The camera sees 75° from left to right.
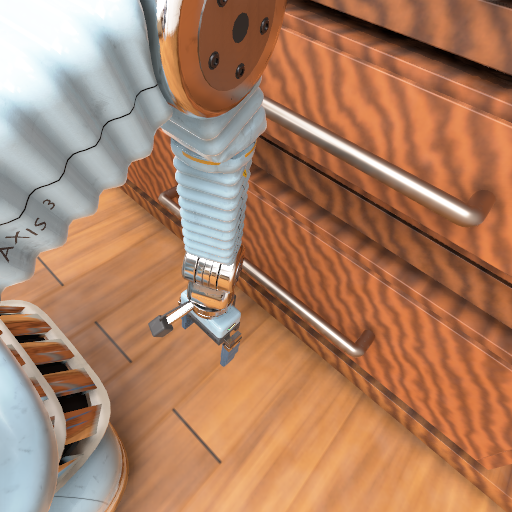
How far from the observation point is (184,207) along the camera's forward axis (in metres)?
0.326

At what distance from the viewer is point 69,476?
454mm

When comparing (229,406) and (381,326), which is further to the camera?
(229,406)

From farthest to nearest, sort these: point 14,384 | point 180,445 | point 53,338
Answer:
1. point 180,445
2. point 53,338
3. point 14,384

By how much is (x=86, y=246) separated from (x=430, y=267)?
84.5cm

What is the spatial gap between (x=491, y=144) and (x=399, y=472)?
2.087 feet

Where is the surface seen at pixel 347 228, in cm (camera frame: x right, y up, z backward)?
(16.6, 5.0, -60.4)

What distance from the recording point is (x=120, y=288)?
851mm

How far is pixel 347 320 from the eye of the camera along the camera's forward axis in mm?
658

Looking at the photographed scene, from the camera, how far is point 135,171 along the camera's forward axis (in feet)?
3.077

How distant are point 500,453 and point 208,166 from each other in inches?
27.56

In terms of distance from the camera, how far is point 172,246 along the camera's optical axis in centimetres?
96.8

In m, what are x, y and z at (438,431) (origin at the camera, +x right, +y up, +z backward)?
(0.374, -0.360, -0.683)

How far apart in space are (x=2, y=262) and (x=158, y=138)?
2.317 ft

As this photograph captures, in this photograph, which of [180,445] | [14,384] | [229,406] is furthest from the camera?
[229,406]

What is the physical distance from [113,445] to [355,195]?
21.67 inches

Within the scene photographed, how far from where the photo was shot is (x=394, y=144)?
0.424 m

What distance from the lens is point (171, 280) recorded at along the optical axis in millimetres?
890

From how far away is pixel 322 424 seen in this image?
0.707m

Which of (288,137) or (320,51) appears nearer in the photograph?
(320,51)

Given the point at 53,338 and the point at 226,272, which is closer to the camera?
the point at 226,272

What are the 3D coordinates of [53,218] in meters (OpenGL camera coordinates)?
(-0.091, 0.017, -0.150)

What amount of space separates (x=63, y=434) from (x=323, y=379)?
53.2cm
